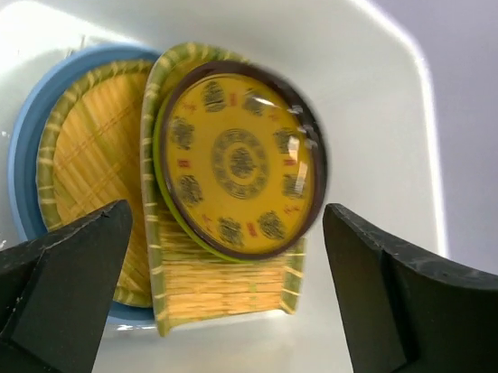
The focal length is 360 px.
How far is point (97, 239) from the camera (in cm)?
11.6
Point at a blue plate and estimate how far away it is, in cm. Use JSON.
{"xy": [34, 112], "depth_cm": 20.1}
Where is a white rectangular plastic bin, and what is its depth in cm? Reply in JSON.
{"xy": [274, 6], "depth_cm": 26.3}
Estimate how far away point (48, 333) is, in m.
0.09
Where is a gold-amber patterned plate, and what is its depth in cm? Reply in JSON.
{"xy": [239, 151], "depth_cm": 27.3}
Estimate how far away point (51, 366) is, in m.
0.09
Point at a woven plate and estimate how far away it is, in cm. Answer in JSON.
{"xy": [87, 169], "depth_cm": 21.9}
